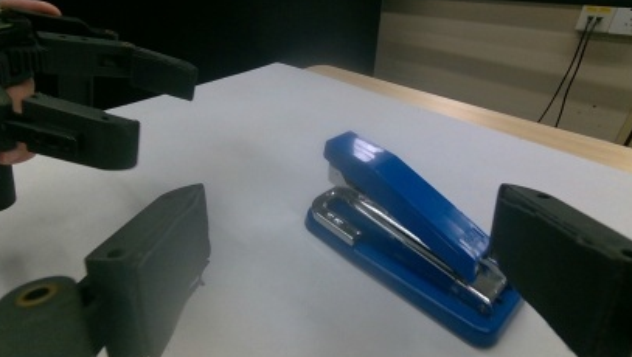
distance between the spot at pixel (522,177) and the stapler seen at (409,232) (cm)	15
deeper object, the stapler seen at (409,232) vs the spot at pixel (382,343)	stapler seen at (409,232)
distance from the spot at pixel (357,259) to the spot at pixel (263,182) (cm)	12
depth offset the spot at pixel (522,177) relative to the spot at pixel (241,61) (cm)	-59
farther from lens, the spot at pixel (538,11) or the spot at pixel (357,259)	spot at pixel (538,11)
